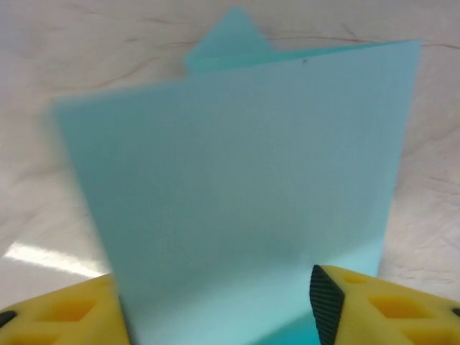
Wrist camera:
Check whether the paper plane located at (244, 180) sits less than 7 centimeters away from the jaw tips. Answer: yes
